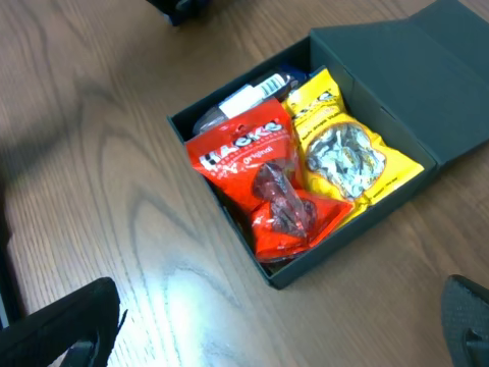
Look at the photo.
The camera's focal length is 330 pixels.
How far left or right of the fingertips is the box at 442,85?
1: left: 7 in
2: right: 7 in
2
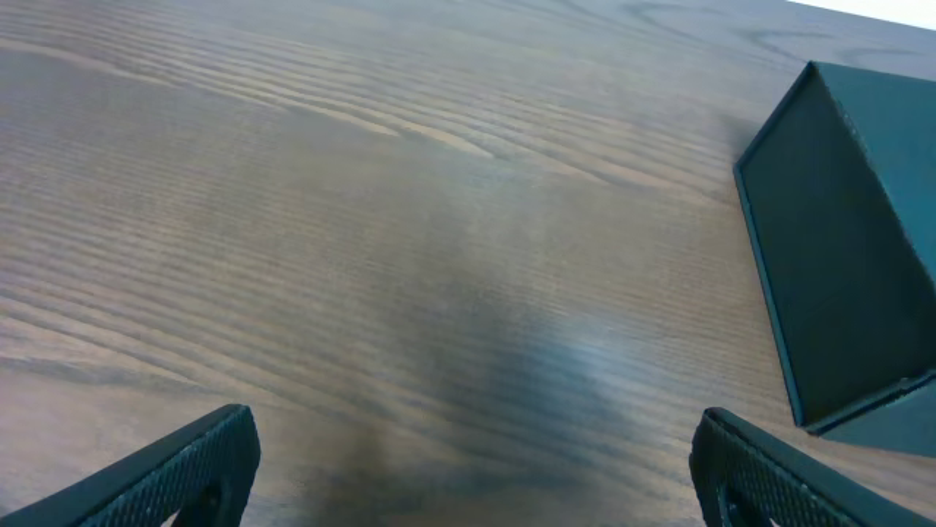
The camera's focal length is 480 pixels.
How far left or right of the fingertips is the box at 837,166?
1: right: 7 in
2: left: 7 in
1
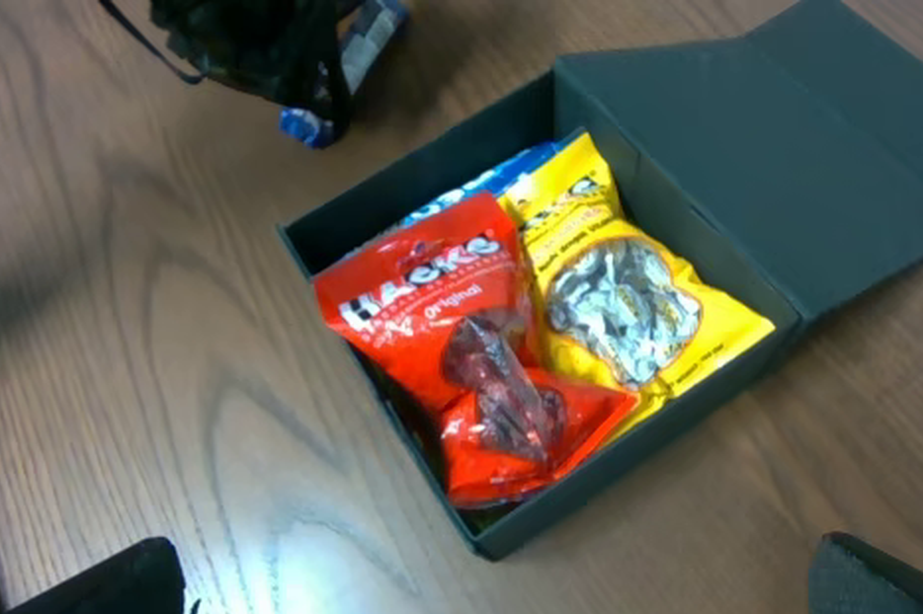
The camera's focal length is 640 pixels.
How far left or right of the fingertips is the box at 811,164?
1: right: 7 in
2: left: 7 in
1
